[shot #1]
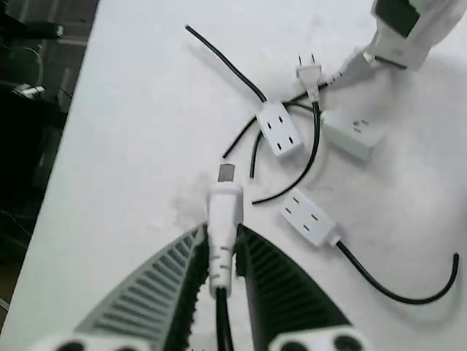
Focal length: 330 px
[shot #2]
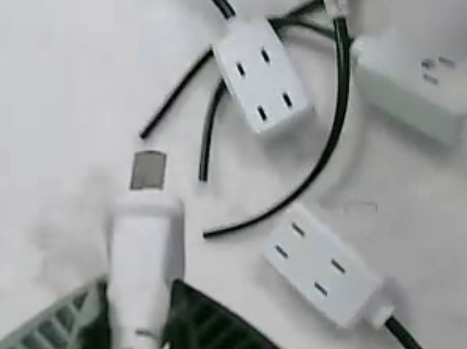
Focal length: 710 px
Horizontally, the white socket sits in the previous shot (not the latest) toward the right.
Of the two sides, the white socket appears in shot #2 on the right.
